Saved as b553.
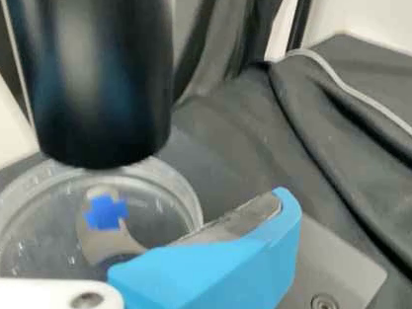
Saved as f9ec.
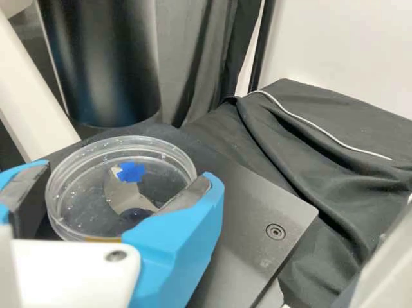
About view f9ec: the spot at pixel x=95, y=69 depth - 101 millimeters
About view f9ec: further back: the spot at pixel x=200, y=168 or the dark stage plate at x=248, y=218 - the spot at pixel x=200, y=168
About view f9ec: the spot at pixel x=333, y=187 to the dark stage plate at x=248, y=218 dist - 298 millimeters
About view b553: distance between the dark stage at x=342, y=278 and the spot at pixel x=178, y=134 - 125 millimeters
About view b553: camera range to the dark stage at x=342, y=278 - 197 millimeters
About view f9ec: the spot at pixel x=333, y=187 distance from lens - 422 millimeters
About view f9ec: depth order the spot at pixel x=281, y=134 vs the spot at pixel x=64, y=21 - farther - the spot at pixel x=281, y=134
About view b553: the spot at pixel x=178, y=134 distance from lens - 265 millimeters
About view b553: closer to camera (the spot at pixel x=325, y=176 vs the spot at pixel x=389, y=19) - the spot at pixel x=325, y=176
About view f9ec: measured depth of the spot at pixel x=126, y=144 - 156 millimeters
